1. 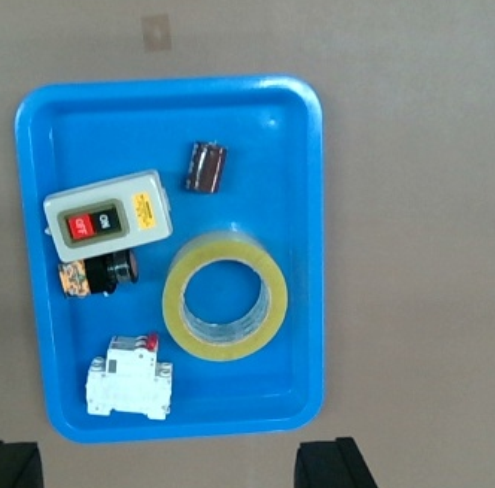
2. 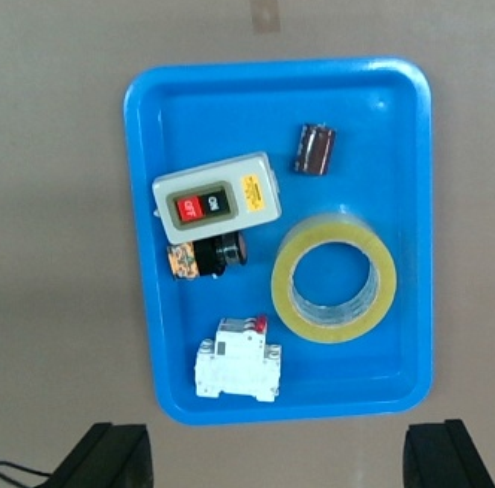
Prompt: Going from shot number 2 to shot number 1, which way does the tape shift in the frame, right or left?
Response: left

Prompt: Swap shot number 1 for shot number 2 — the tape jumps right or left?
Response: right

